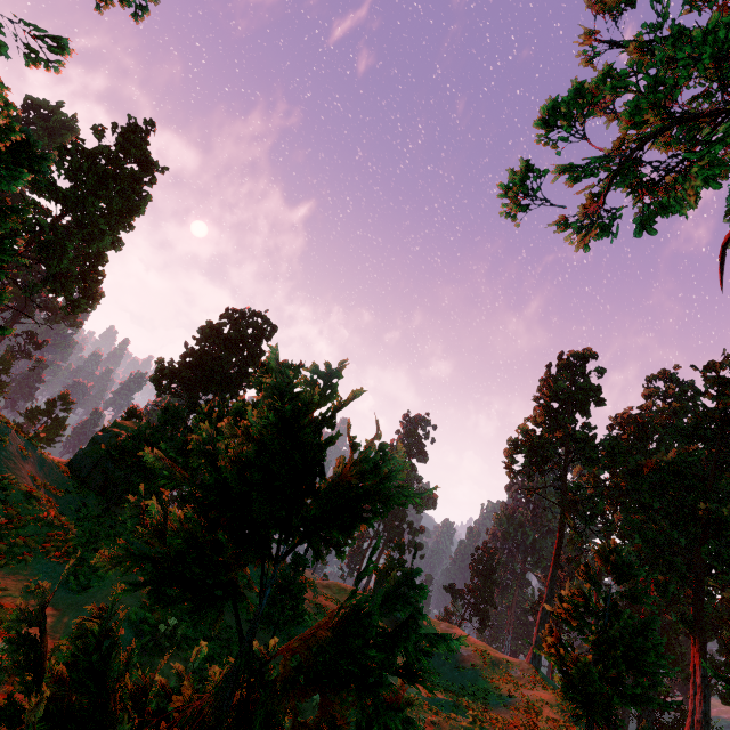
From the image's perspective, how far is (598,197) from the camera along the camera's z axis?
27047 millimetres

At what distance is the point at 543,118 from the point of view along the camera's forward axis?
1675cm

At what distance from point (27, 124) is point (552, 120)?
94.1 meters

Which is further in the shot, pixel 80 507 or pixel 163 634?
pixel 80 507

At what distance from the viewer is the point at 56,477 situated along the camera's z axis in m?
17.1

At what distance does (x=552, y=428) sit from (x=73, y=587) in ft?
125

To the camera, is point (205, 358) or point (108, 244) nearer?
point (108, 244)

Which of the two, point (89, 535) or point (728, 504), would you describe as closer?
point (89, 535)

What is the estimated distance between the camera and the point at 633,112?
17.8 metres

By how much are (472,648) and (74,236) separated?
49.1m

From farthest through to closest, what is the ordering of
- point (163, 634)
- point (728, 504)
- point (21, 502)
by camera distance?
point (728, 504), point (21, 502), point (163, 634)

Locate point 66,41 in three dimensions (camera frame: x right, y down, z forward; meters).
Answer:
(-7.79, -8.44, 9.53)

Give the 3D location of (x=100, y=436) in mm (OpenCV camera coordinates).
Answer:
(-15328, 4138, 21188)

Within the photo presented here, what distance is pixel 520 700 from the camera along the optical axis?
23.9 meters

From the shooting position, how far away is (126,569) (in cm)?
173

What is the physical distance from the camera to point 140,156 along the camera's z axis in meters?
36.7

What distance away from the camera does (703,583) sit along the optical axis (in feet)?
79.7

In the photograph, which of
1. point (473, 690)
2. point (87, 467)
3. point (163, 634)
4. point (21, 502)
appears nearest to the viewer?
point (163, 634)

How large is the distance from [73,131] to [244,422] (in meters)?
101

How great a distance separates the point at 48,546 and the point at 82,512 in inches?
219

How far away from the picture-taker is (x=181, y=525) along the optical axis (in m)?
2.12

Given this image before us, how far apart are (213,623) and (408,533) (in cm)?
7843

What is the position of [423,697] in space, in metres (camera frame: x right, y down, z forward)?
(3.47, 19.63, 21.55)
